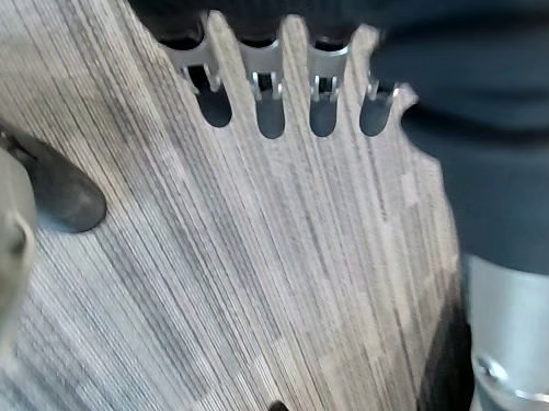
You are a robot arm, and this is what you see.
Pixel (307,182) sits 56.7 cm from the camera.
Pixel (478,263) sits 6.6 cm from the camera.
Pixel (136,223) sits 44.8 cm from the camera.
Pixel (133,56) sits 43.2 cm from the camera.
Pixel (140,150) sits 44.5 cm from the camera.
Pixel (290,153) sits 54.7 cm from the camera.
